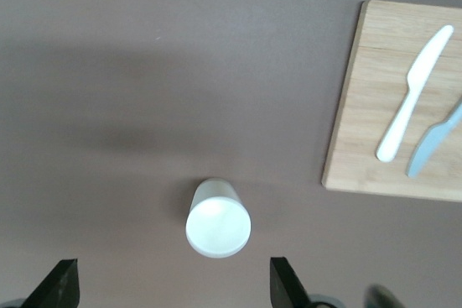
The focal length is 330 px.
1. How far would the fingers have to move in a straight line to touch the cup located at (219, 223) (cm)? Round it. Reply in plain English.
The cup located at (219, 223) lies roughly 22 centimetres from the fingertips.
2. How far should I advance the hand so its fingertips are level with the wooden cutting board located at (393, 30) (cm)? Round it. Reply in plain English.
Projected onto the approach axis, the distance from the fingertips to the wooden cutting board located at (393, 30) comes to 23 centimetres.
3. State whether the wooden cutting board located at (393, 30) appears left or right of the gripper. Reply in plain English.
The wooden cutting board located at (393, 30) lies to the gripper's right.
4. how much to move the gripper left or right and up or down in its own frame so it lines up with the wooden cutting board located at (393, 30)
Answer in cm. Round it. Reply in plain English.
The sideways and vertical offset from the gripper's axis to the wooden cutting board located at (393, 30) is 25 centimetres to the right and 17 centimetres up.
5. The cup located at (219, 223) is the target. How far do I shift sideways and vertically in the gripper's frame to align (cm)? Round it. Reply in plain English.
In the end effector's frame, pointing the fingers straight at the cup located at (219, 223) calls for a shift of 4 centimetres to the right and 6 centimetres down.
